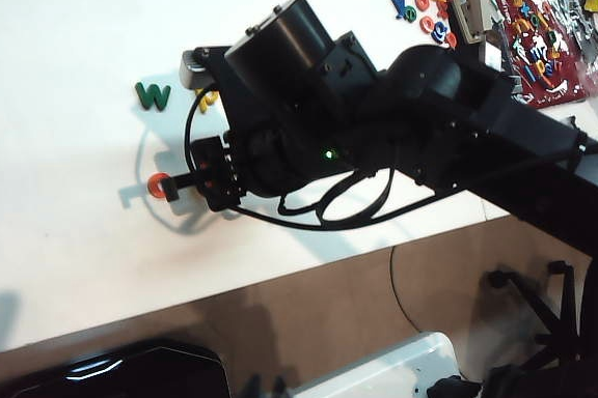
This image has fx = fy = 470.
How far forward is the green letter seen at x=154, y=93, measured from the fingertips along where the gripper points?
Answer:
Roughly 0.382 meters.
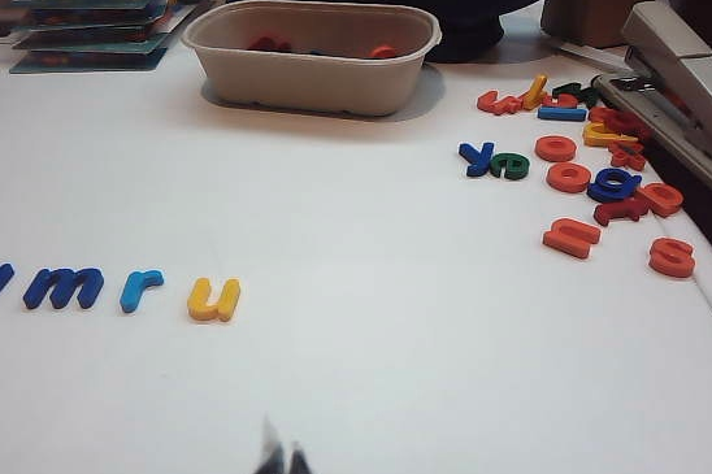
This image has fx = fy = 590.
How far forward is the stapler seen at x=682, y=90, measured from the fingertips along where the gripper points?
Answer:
Roughly 0.300 meters.
